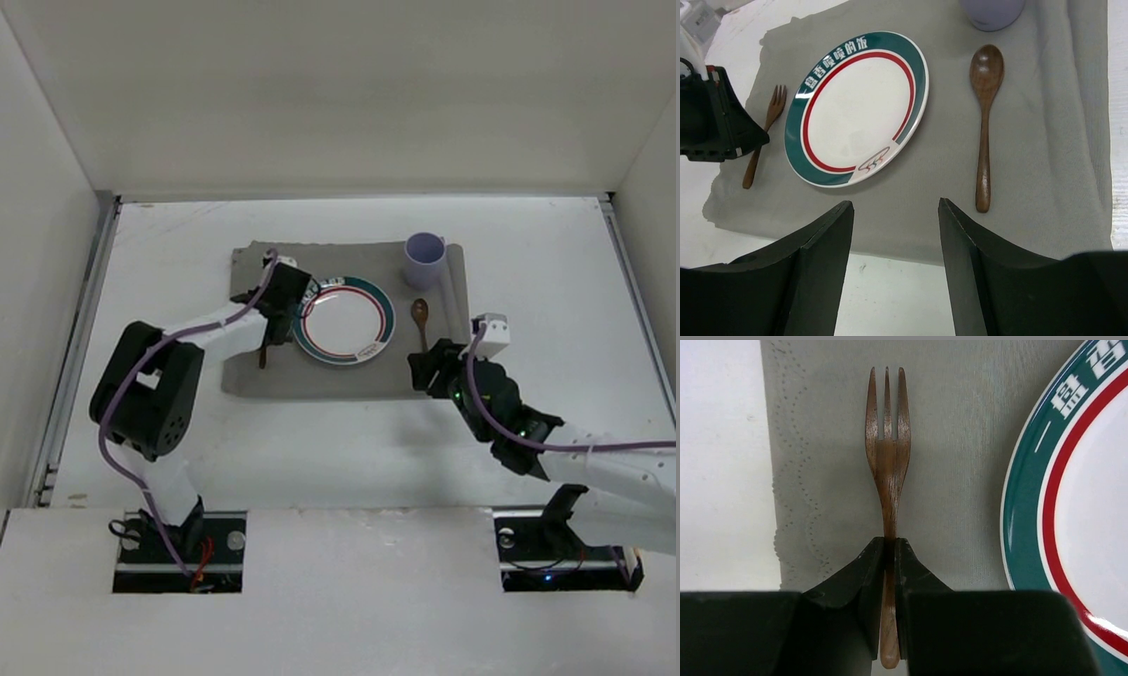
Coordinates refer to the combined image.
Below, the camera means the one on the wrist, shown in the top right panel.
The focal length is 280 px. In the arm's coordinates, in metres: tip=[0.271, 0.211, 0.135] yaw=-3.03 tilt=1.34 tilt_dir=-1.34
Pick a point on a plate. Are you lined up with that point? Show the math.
Plate: pixel (855, 105)
Going straight down, the gripper lands at: (957, 239)
Offset right in the image ~ -0.107 m
Offset up in the image ~ 0.169 m
Image right, in the arm's axes = (cos(yaw), sin(yaw)) = (cos(-3.03), sin(-3.03)) = (-0.994, -0.111)
Image up, in the arm's axes = (-sin(yaw), cos(yaw)) = (0.111, -0.994)
Move = offset right * image right + offset up * image up = -0.107 * (-0.994, -0.111) + 0.169 * (0.111, -0.994) = (0.125, -0.156) m
New position = tip + move = (0.271, 0.211) + (0.125, -0.156) = (0.396, 0.055) m
Distance to move = sqrt(0.125**2 + (-0.156)**2) = 0.200 m
Lined up (within 0.02 m)? 0.200 >= 0.02, so no
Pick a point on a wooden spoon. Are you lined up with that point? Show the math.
Wooden spoon: pixel (985, 126)
Going straight down, the gripper lands at: (957, 239)
Offset right in the image ~ 0.040 m
Offset up in the image ~ 0.093 m
Image right, in the arm's axes = (cos(yaw), sin(yaw)) = (cos(-3.03), sin(-3.03)) = (-0.994, -0.111)
Image up, in the arm's axes = (-sin(yaw), cos(yaw)) = (0.111, -0.994)
Move = offset right * image right + offset up * image up = 0.040 * (-0.994, -0.111) + 0.093 * (0.111, -0.994) = (-0.029, -0.097) m
New position = tip + move = (0.271, 0.211) + (-0.029, -0.097) = (0.242, 0.114) m
Distance to move = sqrt((-0.029)**2 + (-0.097)**2) = 0.101 m
Lined up (within 0.02 m)? 0.101 >= 0.02, so no
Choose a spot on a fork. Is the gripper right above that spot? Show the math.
Fork: pixel (774, 109)
Going straight down, the gripper lands at: (957, 239)
Offset right in the image ~ -0.249 m
Offset up in the image ~ 0.209 m
Image right, in the arm's axes = (cos(yaw), sin(yaw)) = (cos(-3.03), sin(-3.03)) = (-0.994, -0.111)
Image up, in the arm's axes = (-sin(yaw), cos(yaw)) = (0.111, -0.994)
Move = offset right * image right + offset up * image up = -0.249 * (-0.994, -0.111) + 0.209 * (0.111, -0.994) = (0.271, -0.180) m
New position = tip + move = (0.271, 0.211) + (0.271, -0.180) = (0.542, 0.031) m
Distance to move = sqrt(0.271**2 + (-0.180)**2) = 0.325 m
Lined up (within 0.02 m)? 0.325 >= 0.02, so no
